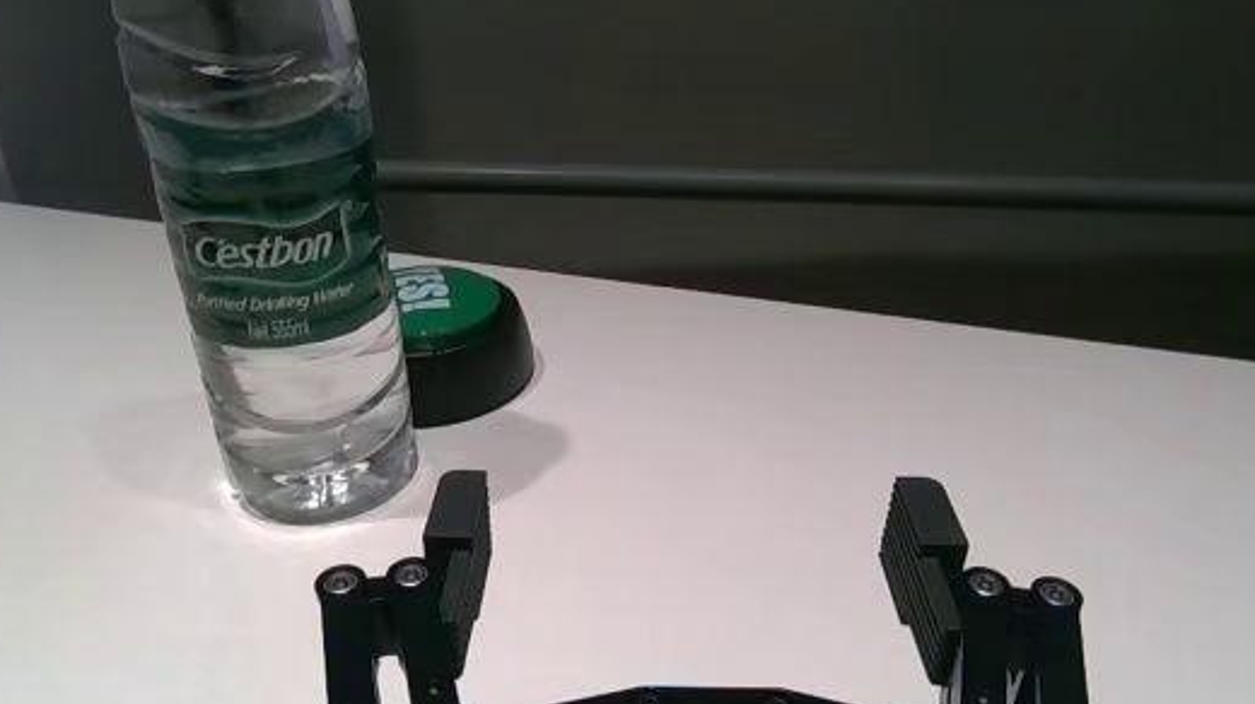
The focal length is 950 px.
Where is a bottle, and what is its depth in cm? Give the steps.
Pixel: (242, 66)
Opposite edges: (155, 173), (371, 130)
Span in the image = sqrt((371 - 155)^2 + (173 - 130)^2) = 220 px
Physical span ≈ 5.8 cm
Distance = focal length * physical span / span in the image = 950 * 5.8 / 220 = 25.0 cm
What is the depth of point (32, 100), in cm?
61.1
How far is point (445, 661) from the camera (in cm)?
13.3
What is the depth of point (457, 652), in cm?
14.0
